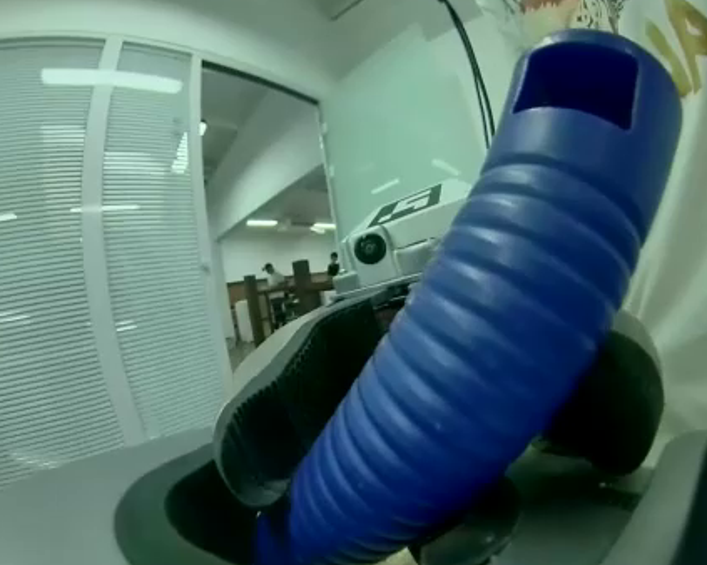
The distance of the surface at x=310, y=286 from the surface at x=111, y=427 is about 2.28 m.
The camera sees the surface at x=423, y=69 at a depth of 1.19 m.
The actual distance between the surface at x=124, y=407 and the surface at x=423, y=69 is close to 2.21 m.
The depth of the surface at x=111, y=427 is 0.64 m.
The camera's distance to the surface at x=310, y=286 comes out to 2.81 m.
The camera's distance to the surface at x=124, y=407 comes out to 0.70 m.
